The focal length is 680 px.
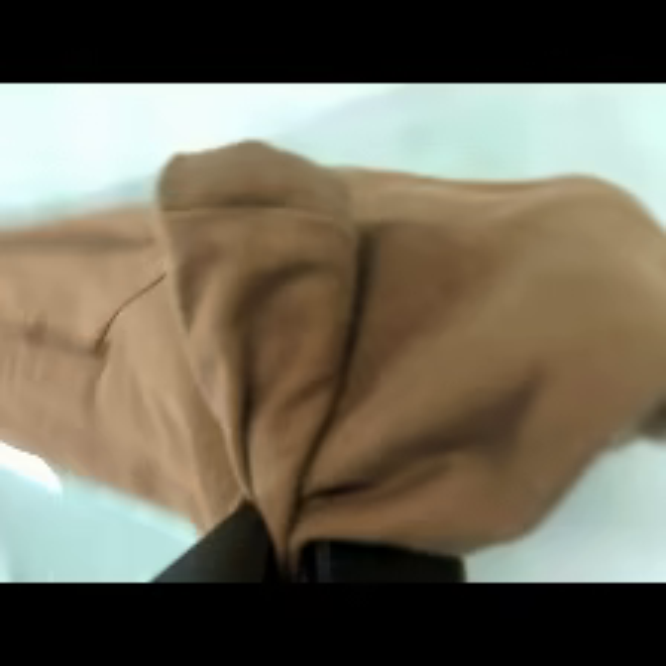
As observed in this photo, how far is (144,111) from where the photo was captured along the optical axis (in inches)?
10.43

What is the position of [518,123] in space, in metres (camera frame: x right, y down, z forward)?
(0.057, -0.061, 0.168)

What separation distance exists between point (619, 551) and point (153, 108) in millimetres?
218

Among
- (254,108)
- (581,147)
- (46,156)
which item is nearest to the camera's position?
(581,147)

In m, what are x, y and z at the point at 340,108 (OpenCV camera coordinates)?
(0.015, -0.077, 0.201)

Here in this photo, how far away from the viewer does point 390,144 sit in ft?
0.633

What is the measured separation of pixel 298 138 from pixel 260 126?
0.018 metres

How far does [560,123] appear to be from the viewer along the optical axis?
16.3 centimetres

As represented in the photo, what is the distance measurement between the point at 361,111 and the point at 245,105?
1.91 inches

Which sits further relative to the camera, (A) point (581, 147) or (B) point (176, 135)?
(B) point (176, 135)

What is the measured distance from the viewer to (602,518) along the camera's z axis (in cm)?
18.2

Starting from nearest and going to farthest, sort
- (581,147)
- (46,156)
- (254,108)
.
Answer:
(581,147) < (254,108) < (46,156)

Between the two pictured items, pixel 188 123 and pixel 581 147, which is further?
pixel 188 123

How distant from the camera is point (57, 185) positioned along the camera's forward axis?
1.042 ft

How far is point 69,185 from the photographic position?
12.28 inches

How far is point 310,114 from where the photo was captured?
0.209 meters

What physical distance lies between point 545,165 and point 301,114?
0.079m

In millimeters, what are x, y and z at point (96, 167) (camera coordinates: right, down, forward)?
(-84, -88, 297)

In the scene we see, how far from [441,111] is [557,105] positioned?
3.0 centimetres

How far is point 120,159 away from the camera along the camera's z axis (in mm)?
283

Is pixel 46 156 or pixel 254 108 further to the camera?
pixel 46 156

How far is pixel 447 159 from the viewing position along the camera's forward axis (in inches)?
7.22

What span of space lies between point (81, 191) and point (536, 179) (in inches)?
8.22
